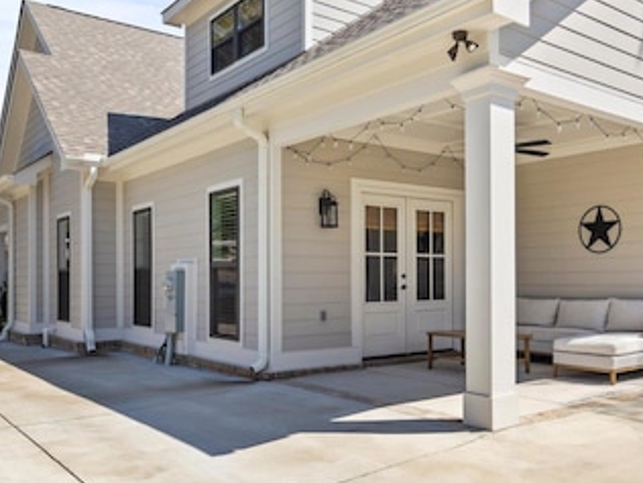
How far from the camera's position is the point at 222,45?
1052cm

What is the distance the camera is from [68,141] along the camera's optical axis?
11.1 m

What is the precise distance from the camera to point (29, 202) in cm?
1412

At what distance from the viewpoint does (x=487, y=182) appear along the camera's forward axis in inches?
198

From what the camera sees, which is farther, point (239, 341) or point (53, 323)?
point (53, 323)

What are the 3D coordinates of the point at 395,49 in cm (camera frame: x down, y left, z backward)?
(-155, -61, -559)

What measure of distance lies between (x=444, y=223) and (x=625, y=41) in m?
3.84

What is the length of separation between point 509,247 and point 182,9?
786cm

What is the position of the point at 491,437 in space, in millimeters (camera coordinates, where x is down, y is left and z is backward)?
(1355, -1192, -4874)

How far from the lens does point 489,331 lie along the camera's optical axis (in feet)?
16.4

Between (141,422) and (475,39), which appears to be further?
(141,422)

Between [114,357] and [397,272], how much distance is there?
452 cm

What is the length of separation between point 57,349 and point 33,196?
324 cm

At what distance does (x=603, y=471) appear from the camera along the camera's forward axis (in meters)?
4.05

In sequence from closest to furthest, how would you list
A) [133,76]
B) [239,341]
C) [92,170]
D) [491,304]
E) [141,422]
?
[491,304]
[141,422]
[239,341]
[92,170]
[133,76]

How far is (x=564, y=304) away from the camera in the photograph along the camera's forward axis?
8432mm

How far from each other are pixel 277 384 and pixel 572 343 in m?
3.07

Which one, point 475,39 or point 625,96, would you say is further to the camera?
point 625,96

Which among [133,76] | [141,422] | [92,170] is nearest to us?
[141,422]

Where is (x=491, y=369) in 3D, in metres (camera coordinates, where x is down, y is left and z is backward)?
(0.92, -1.23, -5.01)

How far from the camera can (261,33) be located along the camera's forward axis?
31.3 ft

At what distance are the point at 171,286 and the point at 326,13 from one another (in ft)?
13.2

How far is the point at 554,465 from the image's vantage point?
13.8 feet
